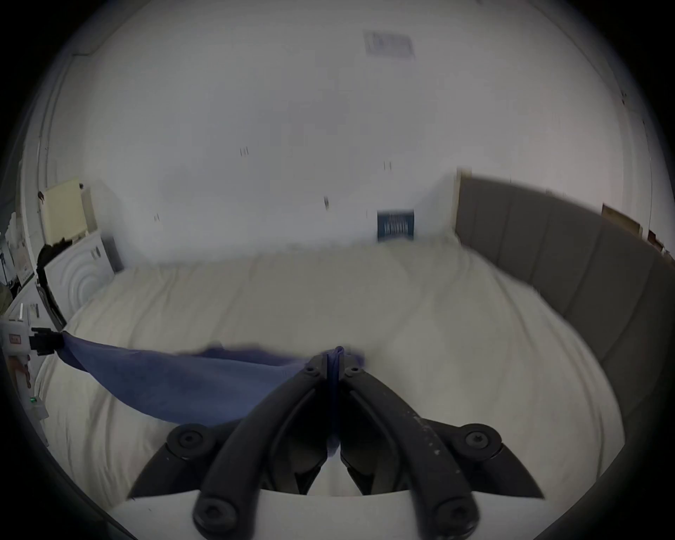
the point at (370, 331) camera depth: 0.380 m
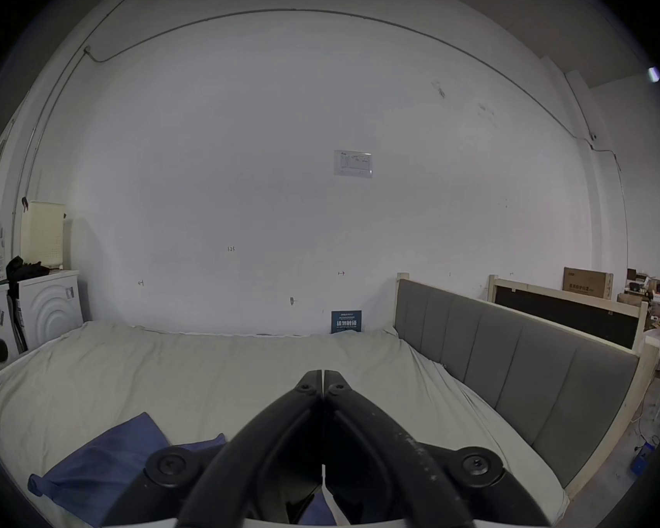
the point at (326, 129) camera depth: 1.170 m
